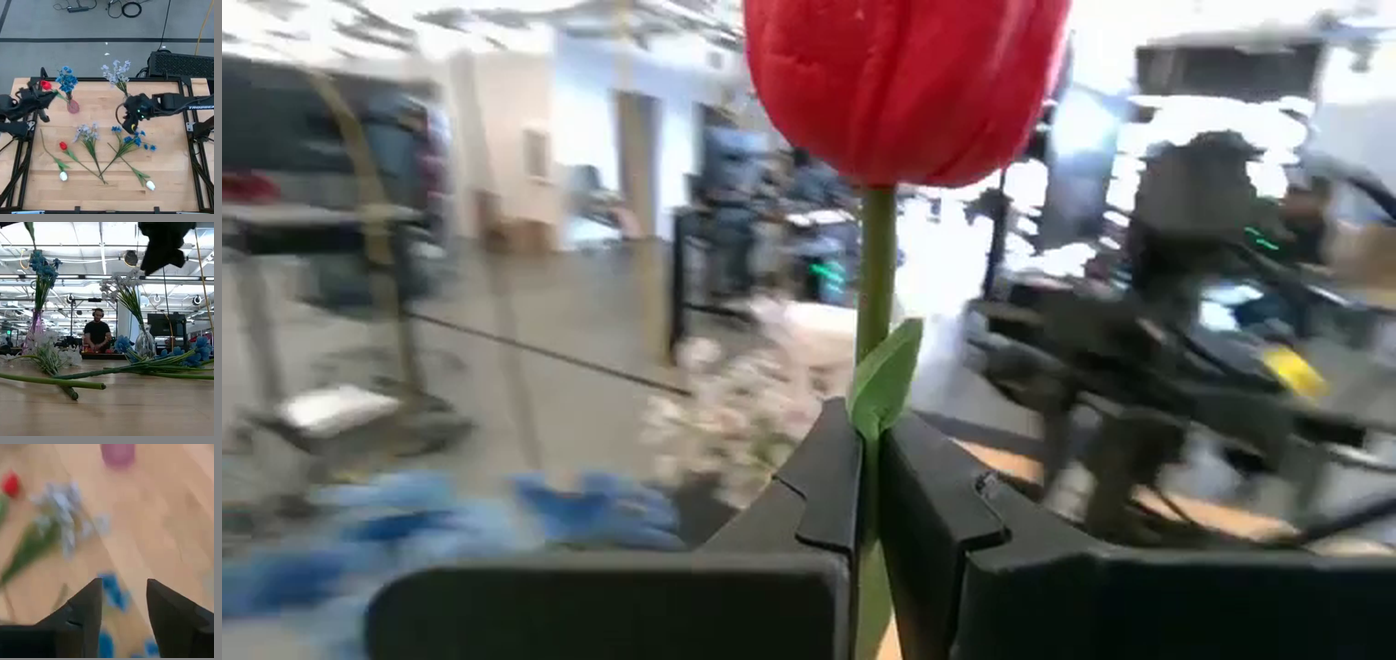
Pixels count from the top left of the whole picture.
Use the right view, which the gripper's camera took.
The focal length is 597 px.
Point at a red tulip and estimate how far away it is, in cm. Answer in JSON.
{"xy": [905, 83], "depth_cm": 7.9}
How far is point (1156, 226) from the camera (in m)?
0.34
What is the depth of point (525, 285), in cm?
491.4
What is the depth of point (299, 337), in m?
3.16
